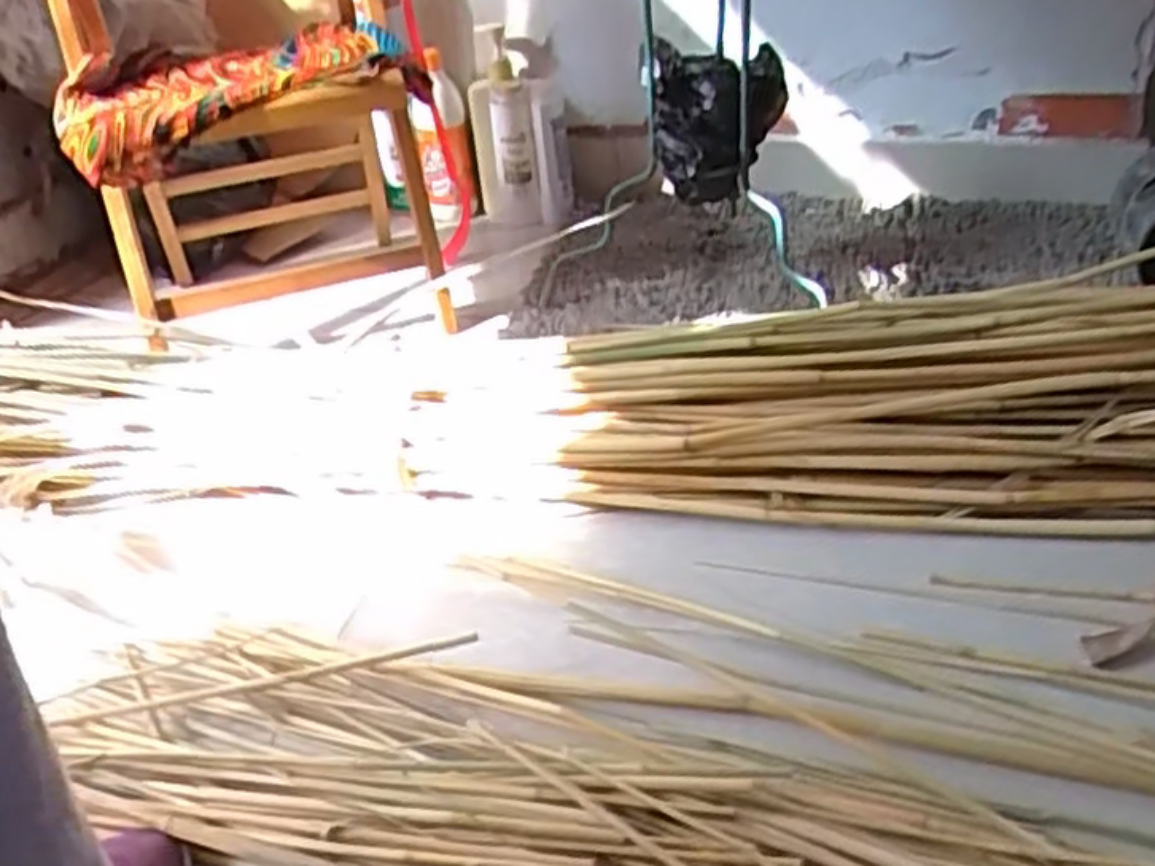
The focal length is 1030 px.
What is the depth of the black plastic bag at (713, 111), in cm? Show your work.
Edges: (714, 54), (714, 203)
Real size ≈ 15.7 cm
Size in pixels = 203 − 54 = 149 px
Depth = focal length × real size / size in pixels = 1030 × 15.7 / 149 = 108.5 cm
